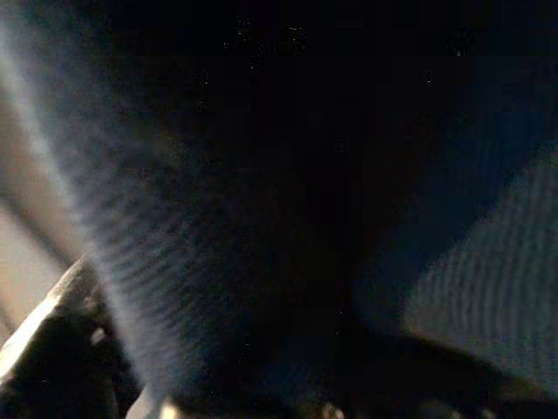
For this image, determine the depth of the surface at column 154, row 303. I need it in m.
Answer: 0.059 m.
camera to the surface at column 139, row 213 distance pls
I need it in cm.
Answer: 5.5 cm.
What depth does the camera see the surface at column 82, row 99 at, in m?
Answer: 0.049 m.
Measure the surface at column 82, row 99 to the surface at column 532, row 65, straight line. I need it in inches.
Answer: 2.8 in.
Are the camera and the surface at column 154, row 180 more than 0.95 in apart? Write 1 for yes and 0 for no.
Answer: 1
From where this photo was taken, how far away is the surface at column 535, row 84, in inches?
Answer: 2.2 in.
